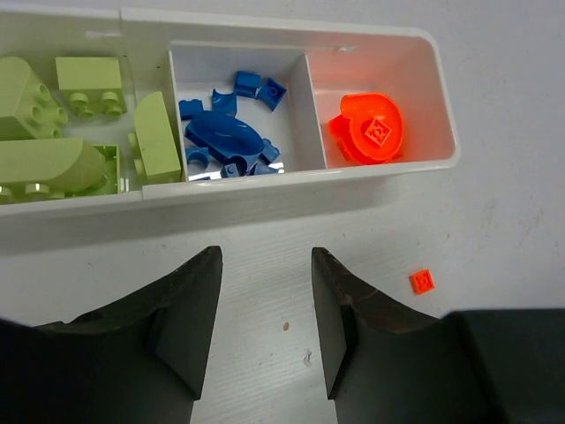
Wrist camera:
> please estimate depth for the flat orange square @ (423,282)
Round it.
Maybe 28 cm.
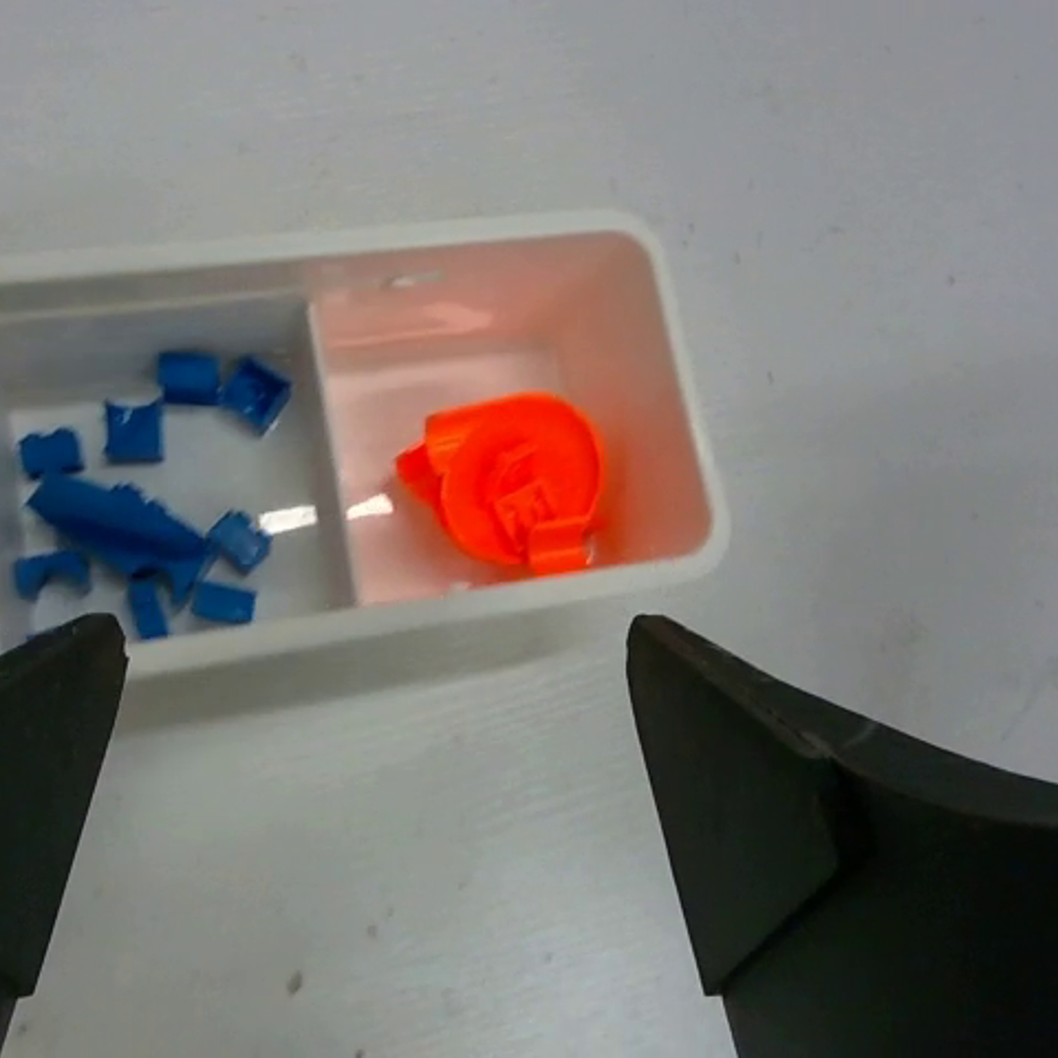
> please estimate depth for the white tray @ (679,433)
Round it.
Maybe 22 cm.
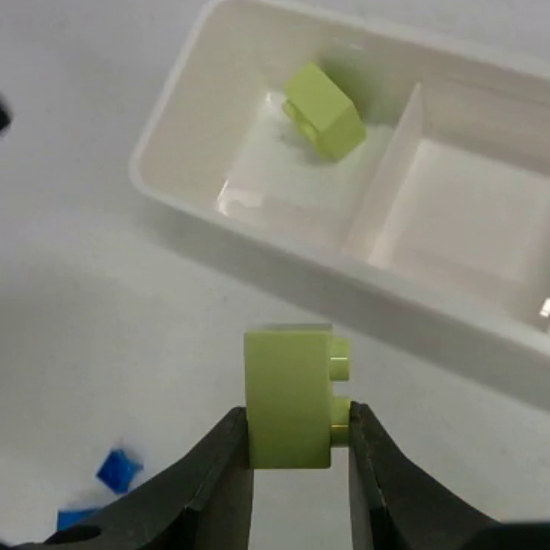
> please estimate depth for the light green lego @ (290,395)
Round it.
Maybe 13 cm.
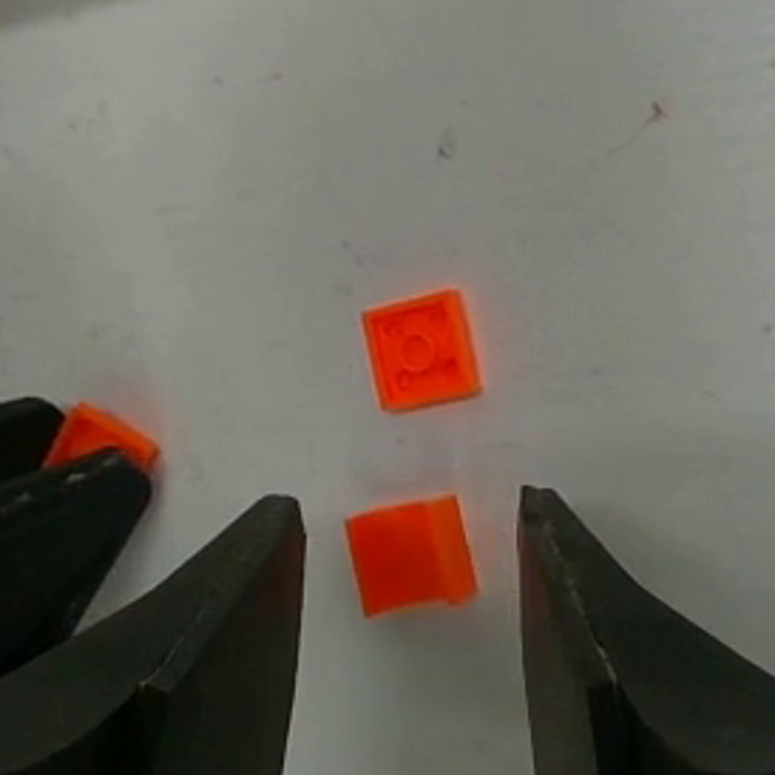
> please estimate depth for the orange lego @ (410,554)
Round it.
Maybe 17 cm.
